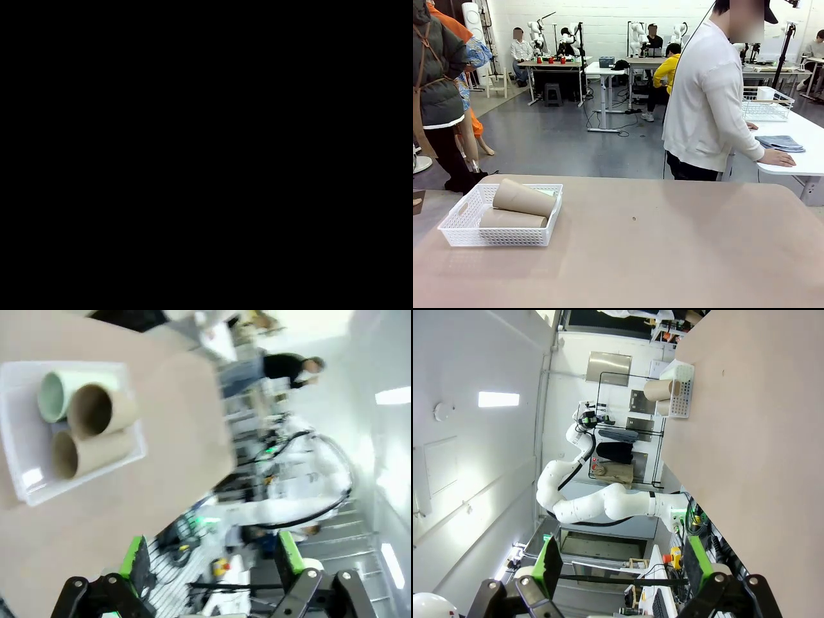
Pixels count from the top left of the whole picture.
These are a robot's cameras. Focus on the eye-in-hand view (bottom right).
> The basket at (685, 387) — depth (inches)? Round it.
29 inches
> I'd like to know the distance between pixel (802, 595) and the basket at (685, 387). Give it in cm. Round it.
71 centimeters
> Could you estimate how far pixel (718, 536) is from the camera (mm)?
725 millimeters
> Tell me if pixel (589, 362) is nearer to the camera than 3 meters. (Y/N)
N
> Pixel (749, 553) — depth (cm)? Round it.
34 centimeters
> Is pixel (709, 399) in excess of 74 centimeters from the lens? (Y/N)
N
